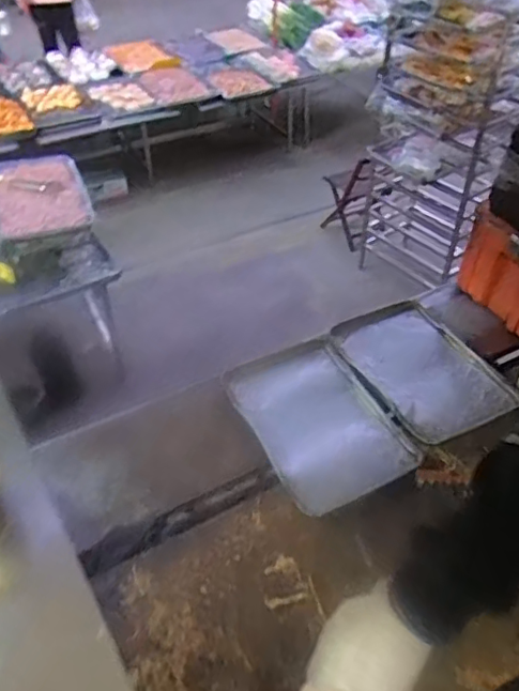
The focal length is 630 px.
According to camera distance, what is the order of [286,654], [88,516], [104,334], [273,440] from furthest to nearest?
[104,334]
[273,440]
[88,516]
[286,654]

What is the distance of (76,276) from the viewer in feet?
8.08

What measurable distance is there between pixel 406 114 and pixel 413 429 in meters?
1.48

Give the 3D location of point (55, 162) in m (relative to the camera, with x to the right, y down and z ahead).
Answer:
(-0.822, -0.739, 2.550)

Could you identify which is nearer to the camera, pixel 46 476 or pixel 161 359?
pixel 46 476

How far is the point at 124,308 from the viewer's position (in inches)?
110.47

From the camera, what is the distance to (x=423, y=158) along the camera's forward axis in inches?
106.40

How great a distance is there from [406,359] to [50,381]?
5.108 ft

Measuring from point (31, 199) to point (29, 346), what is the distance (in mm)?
626

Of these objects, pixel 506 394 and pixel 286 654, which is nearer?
pixel 286 654

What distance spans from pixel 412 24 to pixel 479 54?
306mm

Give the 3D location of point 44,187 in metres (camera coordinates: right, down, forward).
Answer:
(-0.840, -0.617, 2.478)

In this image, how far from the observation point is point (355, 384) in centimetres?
183.0

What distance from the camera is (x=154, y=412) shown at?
1.83m

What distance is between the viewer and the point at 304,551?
1536 mm

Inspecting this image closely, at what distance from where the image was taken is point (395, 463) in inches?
66.32

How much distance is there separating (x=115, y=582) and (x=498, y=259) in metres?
1.47

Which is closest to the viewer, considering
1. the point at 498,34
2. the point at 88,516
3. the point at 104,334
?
the point at 88,516

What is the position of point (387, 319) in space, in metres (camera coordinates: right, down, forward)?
(0.429, -0.087, 2.071)

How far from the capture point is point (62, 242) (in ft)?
7.92

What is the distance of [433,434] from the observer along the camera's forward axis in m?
1.74

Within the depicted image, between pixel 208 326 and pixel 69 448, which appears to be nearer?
pixel 69 448

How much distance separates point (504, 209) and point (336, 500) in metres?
1.01
